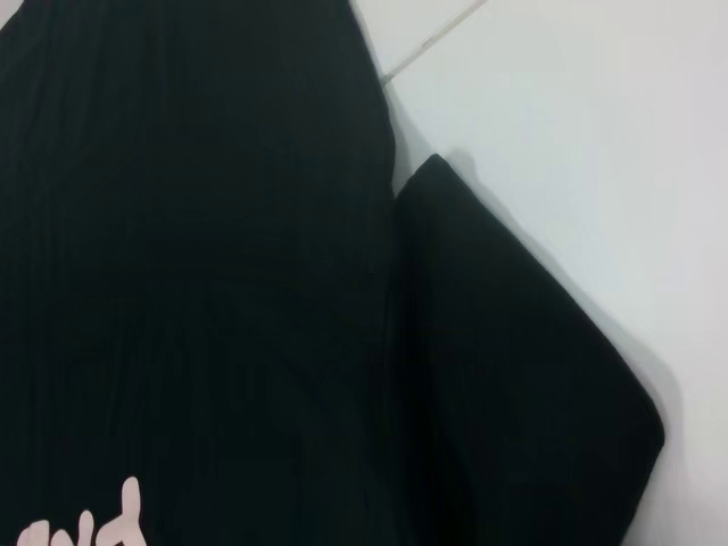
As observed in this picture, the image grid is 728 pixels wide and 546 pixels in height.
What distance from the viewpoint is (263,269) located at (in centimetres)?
30.4

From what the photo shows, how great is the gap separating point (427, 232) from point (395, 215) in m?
0.018

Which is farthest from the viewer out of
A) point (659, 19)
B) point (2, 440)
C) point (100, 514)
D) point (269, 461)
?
point (2, 440)

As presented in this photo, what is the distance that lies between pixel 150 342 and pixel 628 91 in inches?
9.53

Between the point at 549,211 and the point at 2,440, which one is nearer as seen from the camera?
the point at 549,211

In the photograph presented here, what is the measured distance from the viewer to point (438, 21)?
0.939 ft

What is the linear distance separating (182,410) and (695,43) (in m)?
0.247

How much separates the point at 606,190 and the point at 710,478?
0.296ft

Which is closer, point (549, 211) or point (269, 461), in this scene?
point (549, 211)

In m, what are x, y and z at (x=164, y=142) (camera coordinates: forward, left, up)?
(0.384, 0.115, 0.073)

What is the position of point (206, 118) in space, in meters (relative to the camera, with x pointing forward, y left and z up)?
(0.366, 0.087, 0.083)

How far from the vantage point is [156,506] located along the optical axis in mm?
304

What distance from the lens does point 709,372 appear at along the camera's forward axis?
0.188 metres

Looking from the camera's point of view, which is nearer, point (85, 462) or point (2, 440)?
point (85, 462)

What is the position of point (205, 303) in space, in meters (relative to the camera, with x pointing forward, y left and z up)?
(0.323, 0.078, -0.013)

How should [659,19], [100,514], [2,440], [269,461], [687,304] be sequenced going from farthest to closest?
[2,440] > [100,514] > [269,461] > [659,19] > [687,304]

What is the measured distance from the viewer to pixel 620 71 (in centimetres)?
23.0

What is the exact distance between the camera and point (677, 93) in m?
0.215

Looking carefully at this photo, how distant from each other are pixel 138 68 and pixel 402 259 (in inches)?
10.20

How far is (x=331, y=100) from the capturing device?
0.309 m

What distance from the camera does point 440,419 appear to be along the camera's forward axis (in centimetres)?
22.9

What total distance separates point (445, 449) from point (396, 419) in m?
0.022

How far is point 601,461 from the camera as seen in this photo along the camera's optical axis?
197 millimetres
